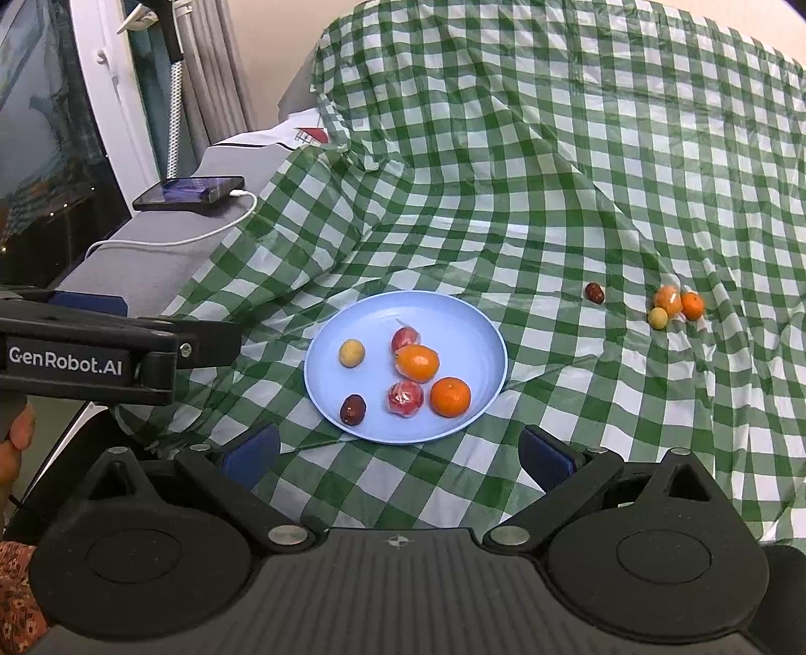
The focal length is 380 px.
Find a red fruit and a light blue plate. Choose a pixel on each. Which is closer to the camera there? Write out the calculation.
Red fruit: pixel (404, 396), depth ≈ 32.2 cm
Light blue plate: pixel (468, 344), depth ≈ 38.7 cm
Comparison: 32.2 < 38.7
Closer: red fruit
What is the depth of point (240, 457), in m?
0.096
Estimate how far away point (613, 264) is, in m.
0.465
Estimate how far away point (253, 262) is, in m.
0.412
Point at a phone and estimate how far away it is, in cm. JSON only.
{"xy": [191, 194], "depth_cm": 38.8}
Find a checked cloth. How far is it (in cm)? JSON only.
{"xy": [513, 153], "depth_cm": 53.5}
